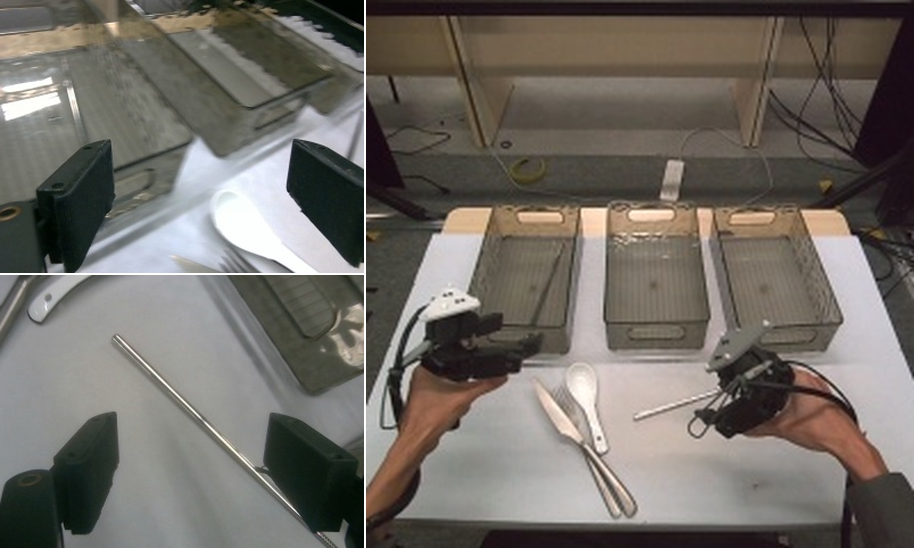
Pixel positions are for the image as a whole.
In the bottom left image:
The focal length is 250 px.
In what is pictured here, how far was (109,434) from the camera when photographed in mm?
89

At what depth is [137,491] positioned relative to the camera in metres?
0.162

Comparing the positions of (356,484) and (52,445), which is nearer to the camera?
(356,484)

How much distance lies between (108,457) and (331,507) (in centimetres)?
7.1

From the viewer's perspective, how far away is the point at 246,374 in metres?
0.196

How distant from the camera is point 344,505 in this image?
0.232 ft

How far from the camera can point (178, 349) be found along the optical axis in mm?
194

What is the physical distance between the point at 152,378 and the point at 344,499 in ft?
0.462

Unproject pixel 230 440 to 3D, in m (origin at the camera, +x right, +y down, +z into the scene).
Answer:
(0.035, 0.021, 0.180)

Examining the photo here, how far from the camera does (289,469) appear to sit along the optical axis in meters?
0.087

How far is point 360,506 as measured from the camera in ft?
0.213

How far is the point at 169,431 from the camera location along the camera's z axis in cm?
17.6

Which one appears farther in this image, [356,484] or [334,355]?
[334,355]

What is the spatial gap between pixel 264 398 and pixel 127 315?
0.126m

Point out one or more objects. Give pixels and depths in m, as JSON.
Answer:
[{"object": "metal rod", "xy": [196, 412], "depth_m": 0.182}]

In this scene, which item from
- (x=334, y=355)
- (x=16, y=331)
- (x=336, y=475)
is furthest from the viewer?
(x=16, y=331)

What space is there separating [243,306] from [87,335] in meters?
0.132

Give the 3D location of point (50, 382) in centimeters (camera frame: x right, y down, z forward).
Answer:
(-9.5, -2.1, 17.3)
